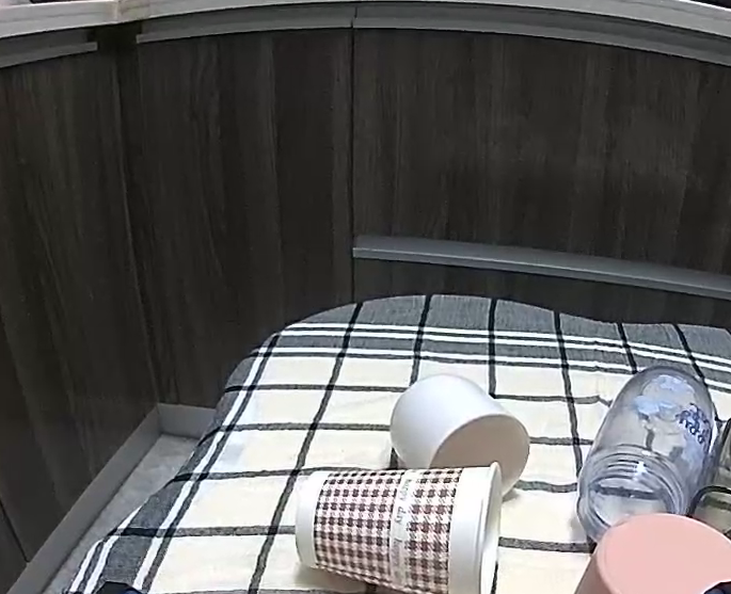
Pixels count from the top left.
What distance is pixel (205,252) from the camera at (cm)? 106.0 centimeters
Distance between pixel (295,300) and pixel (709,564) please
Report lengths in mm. 906 millimeters
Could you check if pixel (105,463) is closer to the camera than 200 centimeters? yep
